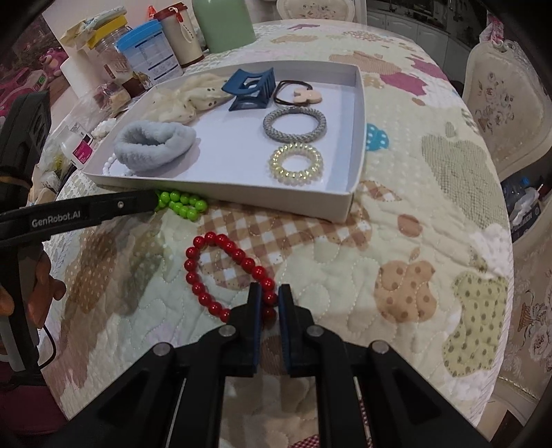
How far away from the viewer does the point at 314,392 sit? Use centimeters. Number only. 10
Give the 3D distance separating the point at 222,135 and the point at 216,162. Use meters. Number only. 0.04
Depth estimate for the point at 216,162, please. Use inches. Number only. 7
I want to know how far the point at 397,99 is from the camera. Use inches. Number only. 7
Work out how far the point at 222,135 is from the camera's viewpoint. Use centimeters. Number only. 20
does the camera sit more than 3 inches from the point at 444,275 yes
